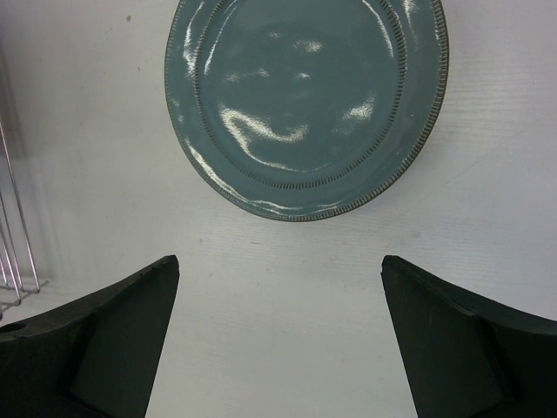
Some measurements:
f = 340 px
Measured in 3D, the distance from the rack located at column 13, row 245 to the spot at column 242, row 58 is 40.6 centimeters.
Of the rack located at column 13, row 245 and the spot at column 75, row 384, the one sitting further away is the rack located at column 13, row 245.
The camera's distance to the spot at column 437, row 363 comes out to 9.7 centimeters.
